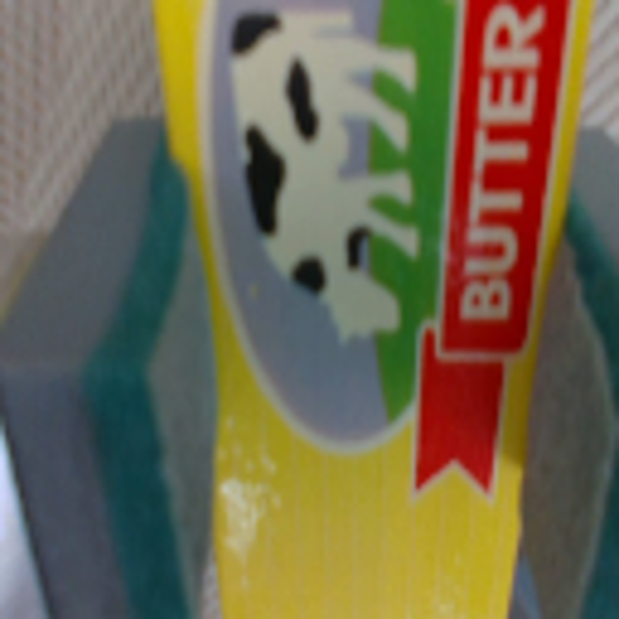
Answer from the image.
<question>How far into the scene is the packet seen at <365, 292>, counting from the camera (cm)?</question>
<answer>Its depth is about 7.7 cm.</answer>
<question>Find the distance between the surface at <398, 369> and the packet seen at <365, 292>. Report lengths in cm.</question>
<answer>The distance is about 1.0 cm.</answer>
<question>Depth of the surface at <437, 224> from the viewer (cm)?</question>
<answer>I'd estimate 7.3 cm.</answer>
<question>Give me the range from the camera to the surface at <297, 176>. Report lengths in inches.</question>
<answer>Looks like 2.8 in.</answer>
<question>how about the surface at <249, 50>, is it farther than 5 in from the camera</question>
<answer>no</answer>
